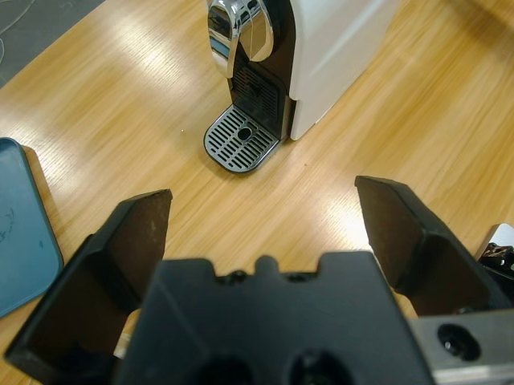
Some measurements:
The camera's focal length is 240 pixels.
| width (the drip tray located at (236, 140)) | 82 mm |
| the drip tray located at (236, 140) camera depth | 311 mm |
